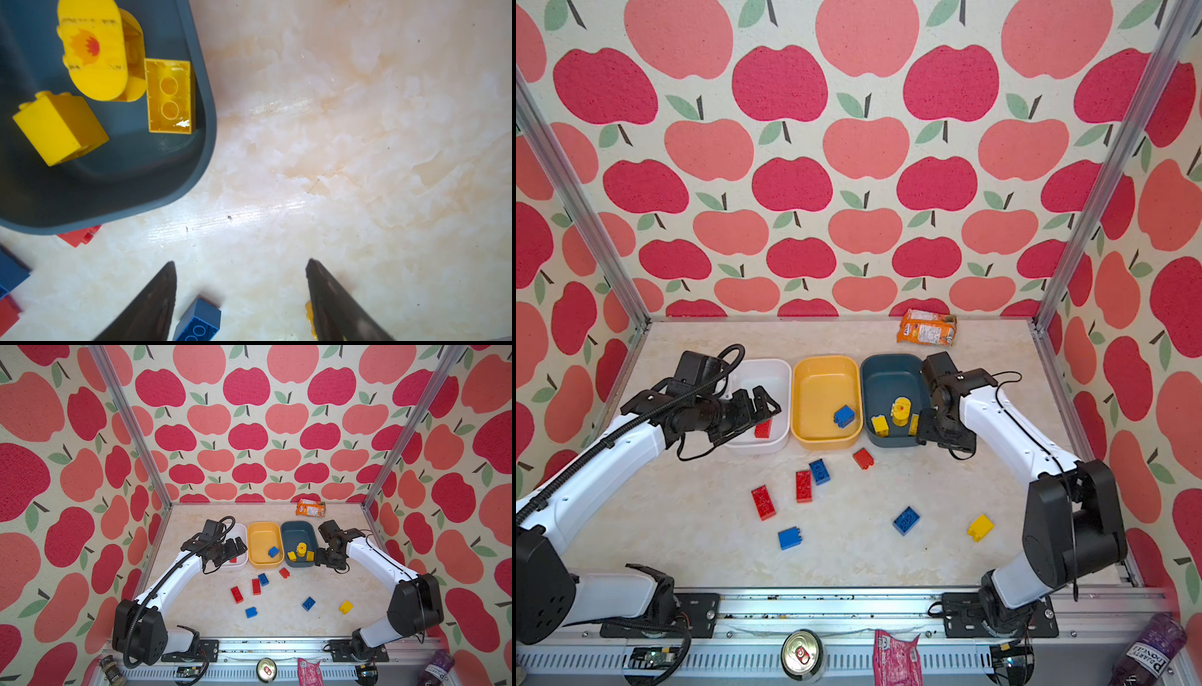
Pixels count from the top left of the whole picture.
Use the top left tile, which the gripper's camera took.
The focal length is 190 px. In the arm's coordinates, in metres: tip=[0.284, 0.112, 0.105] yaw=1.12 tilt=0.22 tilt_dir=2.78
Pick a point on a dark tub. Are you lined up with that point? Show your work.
Dark tub: pixel (173, 189)
Going straight down, the gripper lands at: (241, 193)
Error right in the image ≈ -0.041 m
Error up in the image ≈ 0.028 m
Image right, in the arm's axes = (cos(yaw), sin(yaw)) = (cos(1.12), sin(1.12)) = (0.436, 0.900)
Image up, in the arm's axes = (-sin(yaw), cos(yaw)) = (-0.900, 0.436)
Move = error right × image right + error up × image up = -0.041 × (0.436, 0.900) + 0.028 × (-0.900, 0.436) = (-0.043, -0.025) m
Target = tip + move = (0.284, 0.112) + (-0.043, -0.025) = (0.241, 0.087) m
Length of the move = √((-0.043)² + (-0.025)²) = 0.050 m
Lined up (within 0.02 m)? 0.050 ≥ 0.02, so no
